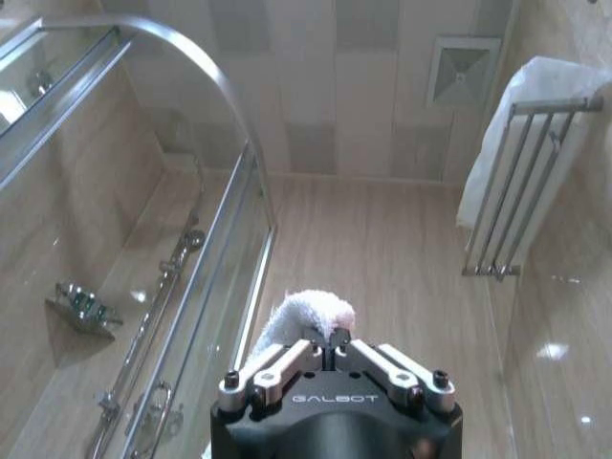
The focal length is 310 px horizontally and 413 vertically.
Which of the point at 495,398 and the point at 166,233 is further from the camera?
the point at 166,233

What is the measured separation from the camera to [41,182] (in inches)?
51.73

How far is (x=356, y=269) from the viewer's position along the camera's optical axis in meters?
1.588

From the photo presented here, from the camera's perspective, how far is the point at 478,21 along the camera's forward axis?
51.53 inches

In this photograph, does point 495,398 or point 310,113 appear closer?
point 495,398

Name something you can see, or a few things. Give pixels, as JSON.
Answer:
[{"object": "wall rack", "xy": [520, 187]}]

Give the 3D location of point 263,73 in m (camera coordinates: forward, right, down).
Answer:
(1.600, -0.237, -0.618)

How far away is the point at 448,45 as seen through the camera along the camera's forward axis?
1.378m

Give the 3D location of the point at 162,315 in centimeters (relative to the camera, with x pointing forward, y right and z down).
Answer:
(154.6, -73.6, 30.7)

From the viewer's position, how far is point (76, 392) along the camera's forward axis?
136.9cm

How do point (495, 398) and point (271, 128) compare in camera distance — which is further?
point (271, 128)

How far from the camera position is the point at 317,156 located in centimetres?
183.3

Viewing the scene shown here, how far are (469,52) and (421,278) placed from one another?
801 millimetres

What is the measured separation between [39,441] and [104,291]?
55.1 cm

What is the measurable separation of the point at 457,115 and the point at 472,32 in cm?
29.7

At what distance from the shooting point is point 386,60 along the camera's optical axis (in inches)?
57.54

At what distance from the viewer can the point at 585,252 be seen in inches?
31.46

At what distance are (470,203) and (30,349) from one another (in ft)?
5.902
